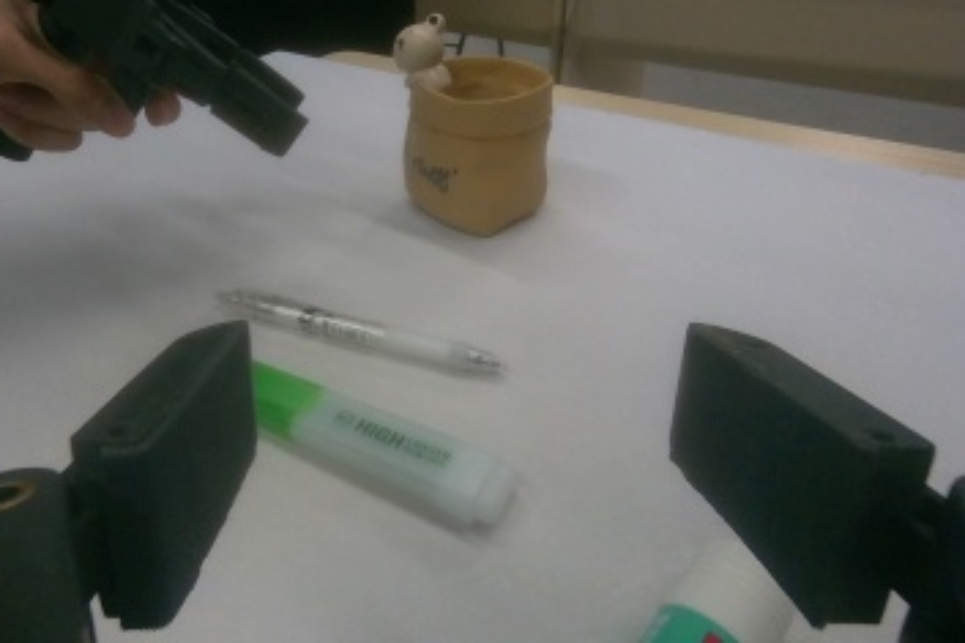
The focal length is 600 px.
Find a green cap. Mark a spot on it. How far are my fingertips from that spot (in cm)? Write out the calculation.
Where the fingertips would meet: pixel (455, 360), depth: about 11.2 cm
Green cap: pixel (288, 395), depth: about 22.7 cm
Ahead = object depth - fingertip depth = 22.7 - 11.2 = 11.5 cm
Right of the fingertips: about -5.5 cm
Down from the fingertips: about 2.2 cm
Straight-line distance = sqrt(ahead^2 + right^2 + down^2) = sqrt(11.5^2 + (-5.5)^2 + 2.2^2) = 12.9 cm
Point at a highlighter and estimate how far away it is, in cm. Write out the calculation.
Position in the image: (419, 463)
Edges: (362, 477), (389, 414)
Size in the image = sqrt((389 - 362)^2 + (477 - 414)^2) = 69 px
Real size: about 2.4 cm
Distance = focal length * real size / size in the image = 600 * 2.4 / 69 = 20.9 cm
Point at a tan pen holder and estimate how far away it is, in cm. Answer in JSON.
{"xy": [479, 119], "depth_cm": 28.9}
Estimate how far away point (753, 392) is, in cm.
8.1
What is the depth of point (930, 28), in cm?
121.7
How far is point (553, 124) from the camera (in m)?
0.45
